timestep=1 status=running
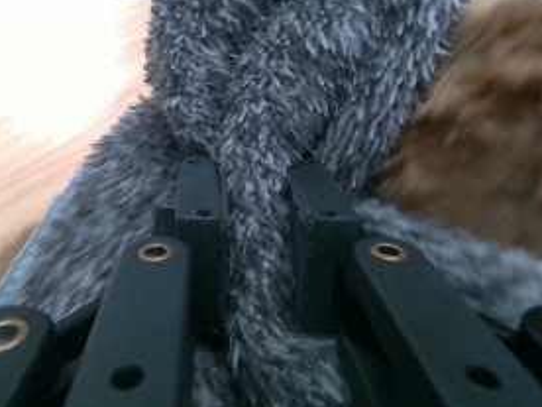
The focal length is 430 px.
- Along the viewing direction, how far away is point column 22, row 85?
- 27 centimeters
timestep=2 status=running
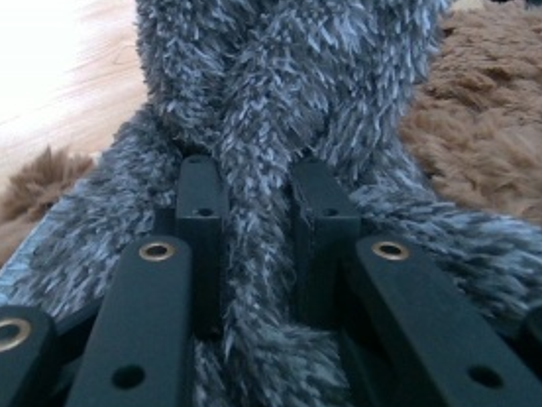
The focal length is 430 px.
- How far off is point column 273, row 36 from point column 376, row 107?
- 3 centimeters
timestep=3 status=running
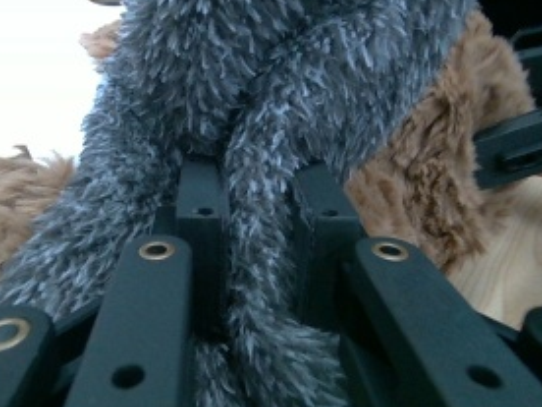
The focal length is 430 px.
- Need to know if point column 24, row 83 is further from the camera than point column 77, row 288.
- yes
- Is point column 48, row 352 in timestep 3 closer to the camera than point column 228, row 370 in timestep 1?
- yes
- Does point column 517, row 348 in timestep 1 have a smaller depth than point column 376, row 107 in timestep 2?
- yes
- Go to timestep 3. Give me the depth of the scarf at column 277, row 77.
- 10 centimeters
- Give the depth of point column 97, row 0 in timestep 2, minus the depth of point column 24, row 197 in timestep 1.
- 7 centimeters
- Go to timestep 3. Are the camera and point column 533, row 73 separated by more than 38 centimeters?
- no
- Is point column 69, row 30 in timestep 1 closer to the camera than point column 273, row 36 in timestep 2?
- no
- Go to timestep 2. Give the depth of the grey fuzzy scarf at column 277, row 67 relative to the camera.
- 10 centimeters
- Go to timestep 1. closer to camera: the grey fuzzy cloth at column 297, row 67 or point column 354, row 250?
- point column 354, row 250
